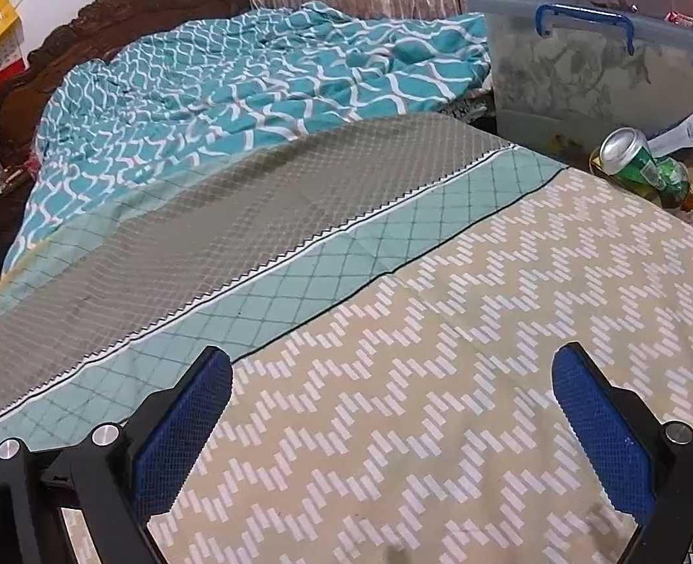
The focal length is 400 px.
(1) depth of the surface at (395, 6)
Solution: 1390 millimetres.
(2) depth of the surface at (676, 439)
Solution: 56 millimetres.
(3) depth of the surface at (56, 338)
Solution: 346 millimetres.
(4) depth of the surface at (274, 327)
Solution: 306 millimetres.
